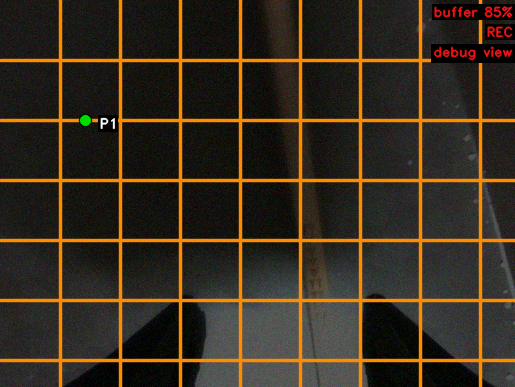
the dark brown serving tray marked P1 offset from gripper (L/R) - Left: 2.3 in
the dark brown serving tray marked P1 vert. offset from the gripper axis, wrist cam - Up: 1.7 in
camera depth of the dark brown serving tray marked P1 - 4.3 in
